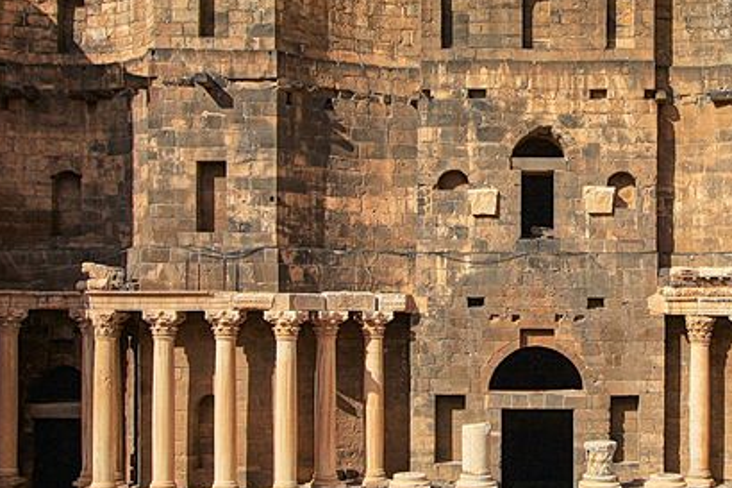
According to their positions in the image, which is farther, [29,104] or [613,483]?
[29,104]

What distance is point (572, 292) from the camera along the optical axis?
24915 mm

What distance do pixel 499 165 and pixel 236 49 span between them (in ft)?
19.3

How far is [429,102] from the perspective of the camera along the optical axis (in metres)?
25.7

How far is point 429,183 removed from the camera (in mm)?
25534

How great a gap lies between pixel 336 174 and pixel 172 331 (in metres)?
4.70

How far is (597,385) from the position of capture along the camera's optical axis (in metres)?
24.8

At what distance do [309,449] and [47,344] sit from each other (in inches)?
233

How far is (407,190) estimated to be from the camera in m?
26.2

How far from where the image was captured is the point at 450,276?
25.3 metres

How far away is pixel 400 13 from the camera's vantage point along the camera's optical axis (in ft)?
85.8

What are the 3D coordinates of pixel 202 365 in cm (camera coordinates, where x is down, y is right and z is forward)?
(236, -316, 2499)

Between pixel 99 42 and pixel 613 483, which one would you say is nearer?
pixel 613 483

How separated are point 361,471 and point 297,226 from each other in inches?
204

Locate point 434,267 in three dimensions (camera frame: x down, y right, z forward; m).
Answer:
(0.48, 1.45, 25.36)

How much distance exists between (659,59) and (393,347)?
8.43m

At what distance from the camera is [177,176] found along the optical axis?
2489 centimetres

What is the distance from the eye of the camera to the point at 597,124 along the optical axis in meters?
25.3

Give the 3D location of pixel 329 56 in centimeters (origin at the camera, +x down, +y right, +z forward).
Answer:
(-396, -76, 2563)

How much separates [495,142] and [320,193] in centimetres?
381
